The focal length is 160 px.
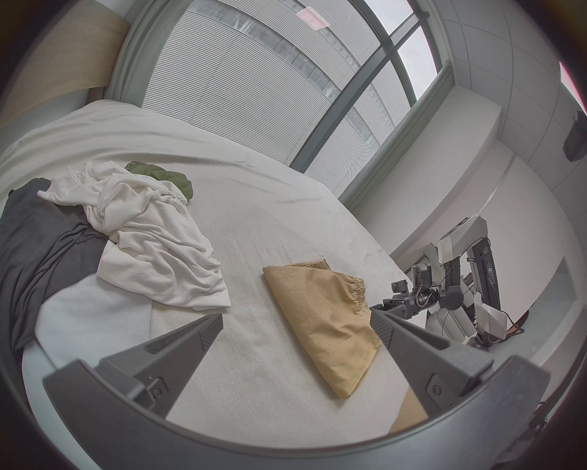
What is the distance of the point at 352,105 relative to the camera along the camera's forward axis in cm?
114.4

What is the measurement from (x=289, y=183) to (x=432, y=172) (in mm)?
1869

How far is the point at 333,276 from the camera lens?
13.89 inches

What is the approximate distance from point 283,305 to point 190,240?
0.567 ft

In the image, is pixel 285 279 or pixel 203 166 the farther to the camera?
pixel 203 166

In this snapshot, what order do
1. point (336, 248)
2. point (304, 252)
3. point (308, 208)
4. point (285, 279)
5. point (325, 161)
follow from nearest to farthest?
point (285, 279) < point (304, 252) < point (336, 248) < point (308, 208) < point (325, 161)

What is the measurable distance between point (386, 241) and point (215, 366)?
2142 mm

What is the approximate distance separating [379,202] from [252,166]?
179.8 cm

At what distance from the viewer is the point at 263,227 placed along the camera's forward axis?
40.2 centimetres

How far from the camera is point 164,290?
15.2 cm

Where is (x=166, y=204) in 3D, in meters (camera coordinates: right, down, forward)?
(-0.180, -0.044, 0.186)

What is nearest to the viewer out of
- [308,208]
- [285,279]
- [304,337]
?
[304,337]

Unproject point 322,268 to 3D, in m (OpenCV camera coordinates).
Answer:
(0.076, 0.086, 0.407)

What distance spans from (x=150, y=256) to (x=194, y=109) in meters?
1.164

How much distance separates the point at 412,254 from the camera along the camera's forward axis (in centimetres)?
208.5

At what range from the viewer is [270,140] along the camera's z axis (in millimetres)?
1198

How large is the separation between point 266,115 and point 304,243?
3.740 ft

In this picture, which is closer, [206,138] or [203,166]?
[203,166]

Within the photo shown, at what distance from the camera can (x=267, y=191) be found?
589 mm

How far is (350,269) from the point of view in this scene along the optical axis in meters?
0.506

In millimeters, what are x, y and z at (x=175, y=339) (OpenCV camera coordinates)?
(-51, 44, 50)

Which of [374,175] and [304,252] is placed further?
[374,175]

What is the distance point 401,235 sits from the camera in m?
1.729
